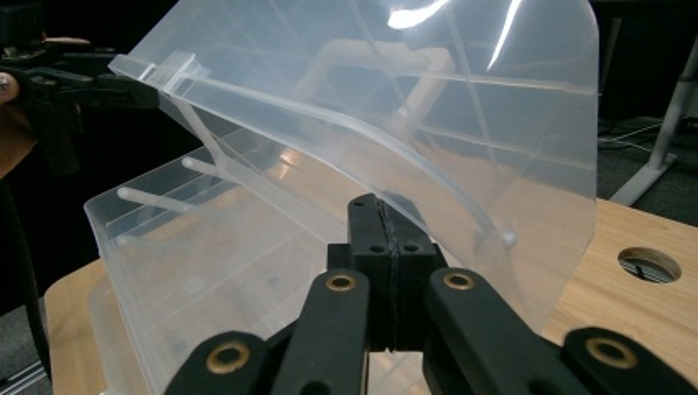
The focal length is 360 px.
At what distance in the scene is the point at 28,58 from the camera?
0.880ft

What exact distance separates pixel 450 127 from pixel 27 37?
35.0 centimetres

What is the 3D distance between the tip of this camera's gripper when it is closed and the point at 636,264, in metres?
0.40

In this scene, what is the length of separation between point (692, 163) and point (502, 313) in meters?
1.98

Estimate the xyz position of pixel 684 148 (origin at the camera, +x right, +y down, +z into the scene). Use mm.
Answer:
(1453, -210, 1540)

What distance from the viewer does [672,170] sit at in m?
1.45

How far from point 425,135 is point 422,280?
0.123 feet

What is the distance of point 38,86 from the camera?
0.25m

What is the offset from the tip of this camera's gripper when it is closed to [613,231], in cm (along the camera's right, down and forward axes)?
(29.1, 3.2, 29.0)

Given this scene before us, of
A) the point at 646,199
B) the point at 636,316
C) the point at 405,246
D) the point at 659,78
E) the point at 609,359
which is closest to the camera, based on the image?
the point at 609,359

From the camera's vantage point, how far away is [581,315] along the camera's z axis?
0.33 metres

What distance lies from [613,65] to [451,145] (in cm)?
212.5

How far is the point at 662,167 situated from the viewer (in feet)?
4.66

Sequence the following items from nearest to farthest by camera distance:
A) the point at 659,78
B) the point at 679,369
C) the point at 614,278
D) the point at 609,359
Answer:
the point at 609,359
the point at 679,369
the point at 614,278
the point at 659,78

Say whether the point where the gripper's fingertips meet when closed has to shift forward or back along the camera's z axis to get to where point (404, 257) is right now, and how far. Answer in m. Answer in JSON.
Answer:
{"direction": "back", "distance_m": 0.035}

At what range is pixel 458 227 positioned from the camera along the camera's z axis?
9.2cm

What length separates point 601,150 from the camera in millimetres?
1646

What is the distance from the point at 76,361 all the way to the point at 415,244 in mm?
461

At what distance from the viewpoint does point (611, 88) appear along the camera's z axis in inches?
68.95

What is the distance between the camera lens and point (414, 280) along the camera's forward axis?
78mm

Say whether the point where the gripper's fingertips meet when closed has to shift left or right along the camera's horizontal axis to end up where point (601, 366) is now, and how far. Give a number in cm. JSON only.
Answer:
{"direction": "right", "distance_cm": 2.7}

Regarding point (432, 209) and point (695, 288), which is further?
point (695, 288)

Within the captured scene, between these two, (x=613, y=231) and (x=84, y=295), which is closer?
(x=613, y=231)

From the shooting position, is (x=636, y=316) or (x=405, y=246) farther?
(x=636, y=316)

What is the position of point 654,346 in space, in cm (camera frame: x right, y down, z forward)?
(25.4, 12.4, 29.6)

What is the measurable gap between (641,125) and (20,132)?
2.21 metres

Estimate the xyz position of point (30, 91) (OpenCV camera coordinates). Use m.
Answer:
(-0.228, -0.076, 0.255)
